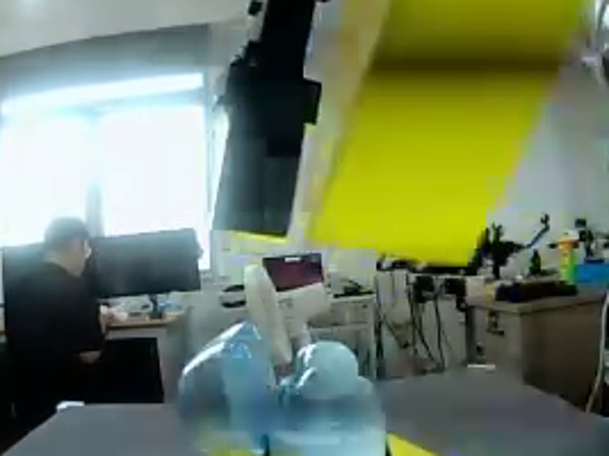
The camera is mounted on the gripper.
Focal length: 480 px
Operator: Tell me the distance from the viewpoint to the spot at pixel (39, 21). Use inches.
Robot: Approx. 96.9 in.
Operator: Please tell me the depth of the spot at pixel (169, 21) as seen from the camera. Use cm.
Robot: Approx. 278.8 cm.
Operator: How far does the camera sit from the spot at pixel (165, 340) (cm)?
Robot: Approx. 216.2 cm.
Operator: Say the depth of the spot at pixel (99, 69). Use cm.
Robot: Approx. 285.4 cm.
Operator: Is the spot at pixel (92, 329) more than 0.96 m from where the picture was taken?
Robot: Yes.
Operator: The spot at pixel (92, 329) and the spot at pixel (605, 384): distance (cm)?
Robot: Approx. 186.7 cm.
